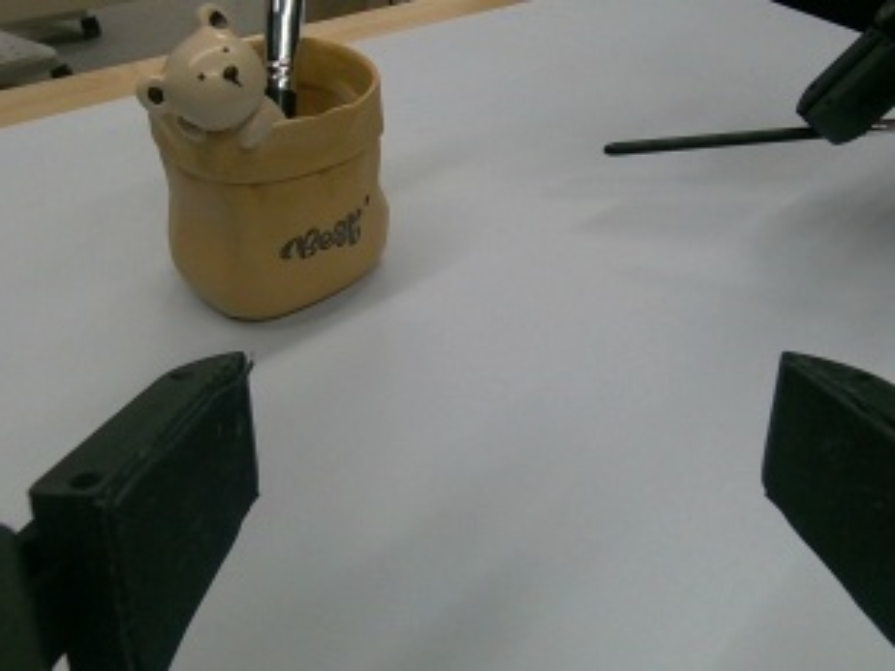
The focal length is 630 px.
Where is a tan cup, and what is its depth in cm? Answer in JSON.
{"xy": [271, 190], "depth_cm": 20.4}
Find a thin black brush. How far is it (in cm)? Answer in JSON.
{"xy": [713, 140], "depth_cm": 31.9}
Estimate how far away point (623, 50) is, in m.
0.451
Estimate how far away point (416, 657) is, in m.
0.162
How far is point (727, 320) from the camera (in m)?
0.258
